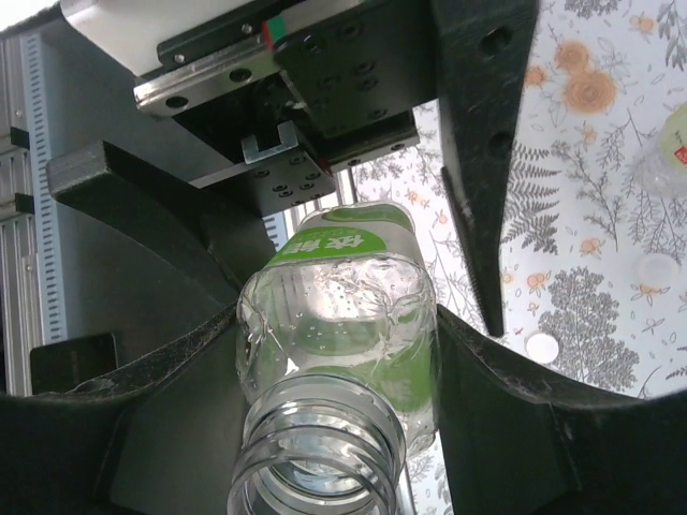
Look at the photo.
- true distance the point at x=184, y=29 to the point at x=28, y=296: 716 millimetres
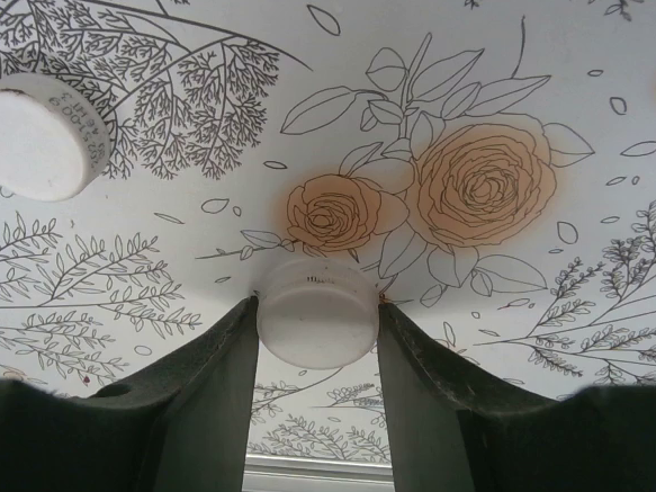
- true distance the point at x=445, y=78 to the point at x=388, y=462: 178 millimetres
